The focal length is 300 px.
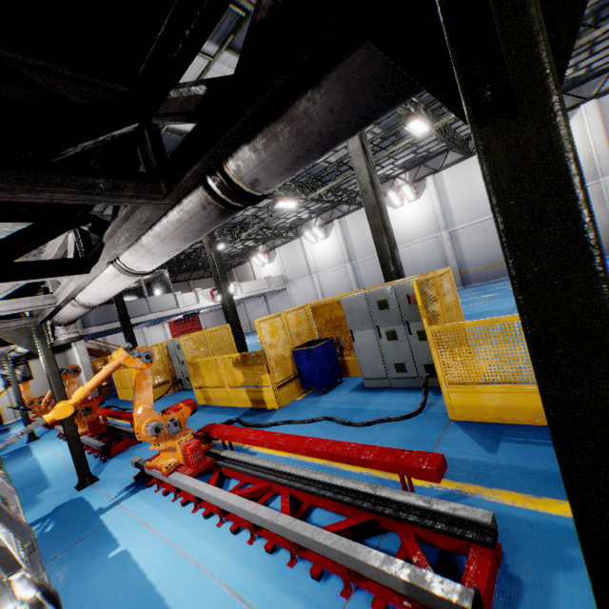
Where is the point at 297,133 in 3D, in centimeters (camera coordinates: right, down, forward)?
(-4, -88, 156)

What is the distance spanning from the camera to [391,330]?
6.44 metres

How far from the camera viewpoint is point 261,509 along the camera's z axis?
10.8 feet

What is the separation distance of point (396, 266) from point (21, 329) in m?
8.23

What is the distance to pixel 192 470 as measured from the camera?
464 centimetres

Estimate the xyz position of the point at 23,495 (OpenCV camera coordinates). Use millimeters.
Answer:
(-6085, 4129, 6590)

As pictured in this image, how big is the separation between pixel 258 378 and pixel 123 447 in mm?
3685

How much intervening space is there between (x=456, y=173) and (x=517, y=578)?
22161 millimetres

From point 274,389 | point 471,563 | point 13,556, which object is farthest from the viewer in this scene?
point 274,389

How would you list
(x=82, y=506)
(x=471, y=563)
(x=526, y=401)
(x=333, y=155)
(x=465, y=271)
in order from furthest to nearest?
(x=465, y=271) → (x=333, y=155) → (x=82, y=506) → (x=526, y=401) → (x=471, y=563)

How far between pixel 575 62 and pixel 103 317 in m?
27.9

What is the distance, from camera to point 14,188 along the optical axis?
155cm

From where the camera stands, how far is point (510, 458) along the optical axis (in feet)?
11.7

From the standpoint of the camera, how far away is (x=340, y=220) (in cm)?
2605

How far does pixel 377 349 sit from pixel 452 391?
2.25 meters

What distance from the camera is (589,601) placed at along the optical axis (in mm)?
2035

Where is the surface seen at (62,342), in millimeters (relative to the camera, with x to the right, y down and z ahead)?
(-4924, 764, 6191)

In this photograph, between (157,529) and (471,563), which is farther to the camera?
(157,529)

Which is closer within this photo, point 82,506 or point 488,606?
point 488,606

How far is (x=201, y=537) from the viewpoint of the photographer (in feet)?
12.2

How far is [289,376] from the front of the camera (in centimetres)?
787

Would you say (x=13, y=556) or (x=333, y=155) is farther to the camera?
(x=333, y=155)

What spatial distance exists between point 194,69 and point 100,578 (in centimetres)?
1064
